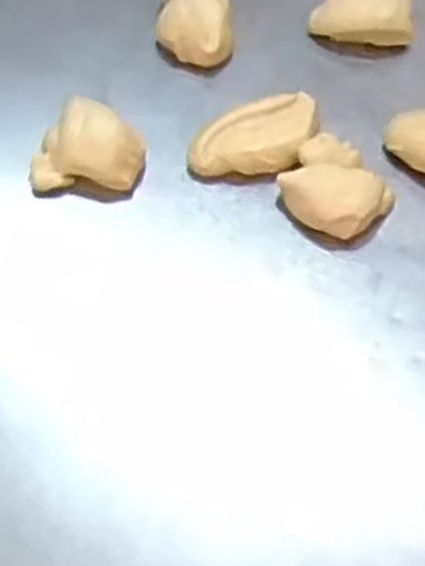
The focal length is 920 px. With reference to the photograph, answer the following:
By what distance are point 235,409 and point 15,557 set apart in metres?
0.139

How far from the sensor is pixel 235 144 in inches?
23.07

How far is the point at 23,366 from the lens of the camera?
1.763 ft

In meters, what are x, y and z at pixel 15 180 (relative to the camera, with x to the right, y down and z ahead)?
(-0.125, -0.066, 0.599)

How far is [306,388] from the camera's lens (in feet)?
1.777

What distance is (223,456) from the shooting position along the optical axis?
52.4cm

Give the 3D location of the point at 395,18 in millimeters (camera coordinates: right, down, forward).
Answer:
(129, -186, 634)

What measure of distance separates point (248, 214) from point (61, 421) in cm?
17.1

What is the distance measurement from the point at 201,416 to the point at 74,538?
0.093 m

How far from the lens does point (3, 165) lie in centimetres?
60.4

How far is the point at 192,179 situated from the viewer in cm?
59.7

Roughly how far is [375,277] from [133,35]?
0.249 m

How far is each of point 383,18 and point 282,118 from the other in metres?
0.120

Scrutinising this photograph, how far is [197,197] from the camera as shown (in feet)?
1.941

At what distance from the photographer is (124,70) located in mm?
632

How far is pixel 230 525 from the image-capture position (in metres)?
0.507

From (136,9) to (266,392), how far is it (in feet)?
0.997

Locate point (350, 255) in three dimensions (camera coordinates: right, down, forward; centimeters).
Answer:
(8.7, -1.8, 57.7)
